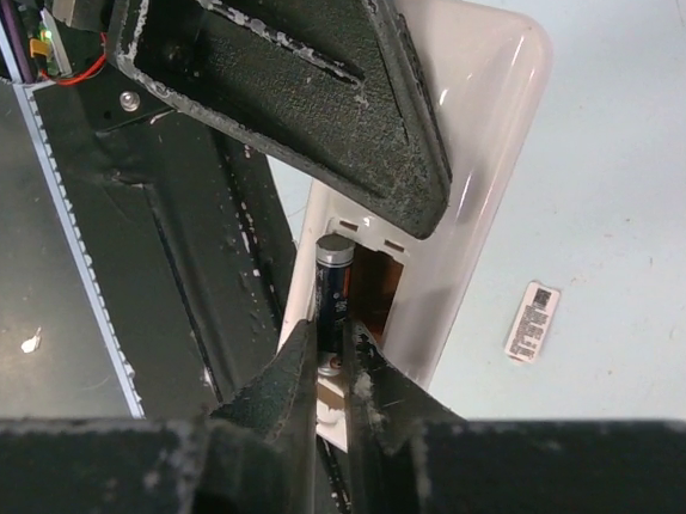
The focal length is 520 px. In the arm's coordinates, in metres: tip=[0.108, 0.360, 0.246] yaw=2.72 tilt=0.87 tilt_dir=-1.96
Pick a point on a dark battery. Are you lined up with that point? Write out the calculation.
Dark battery: pixel (334, 248)
Spot straight below the gripper: (348, 285)
Gap right in the image ~ 0.002 m
Gap up in the image ~ 0.023 m
Image right, in the arm's axes = (cos(yaw), sin(yaw)) = (cos(2.72), sin(2.72)) = (-0.912, 0.409)
Image up, in the arm's axes = (-sin(yaw), cos(yaw)) = (-0.409, -0.912)
Move = gap right * image right + gap up * image up = 0.002 * (-0.912, 0.409) + 0.023 * (-0.409, -0.912) = (-0.011, -0.020) m
Goal = tip + move = (0.108, 0.360) + (-0.011, -0.020) = (0.097, 0.340) m
Length of the move = sqrt((-0.011)**2 + (-0.020)**2) = 0.023 m
Lined up (within 0.02 m)? 0.023 >= 0.02, so no
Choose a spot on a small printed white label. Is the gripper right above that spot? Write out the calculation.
Small printed white label: pixel (541, 297)
Spot straight below the gripper: (348, 285)
Gap right in the image ~ 0.141 m
Gap up in the image ~ -0.009 m
Image right, in the arm's axes = (cos(yaw), sin(yaw)) = (cos(2.72), sin(2.72)) = (-0.912, 0.409)
Image up, in the arm's axes = (-sin(yaw), cos(yaw)) = (-0.409, -0.912)
Move = gap right * image right + gap up * image up = 0.141 * (-0.912, 0.409) + (-0.009) * (-0.409, -0.912) = (-0.125, 0.066) m
Goal = tip + move = (0.108, 0.360) + (-0.125, 0.066) = (-0.017, 0.426) m
Length of the move = sqrt((-0.125)**2 + 0.066**2) = 0.141 m
Lined up (within 0.02 m)? 0.141 >= 0.02, so no
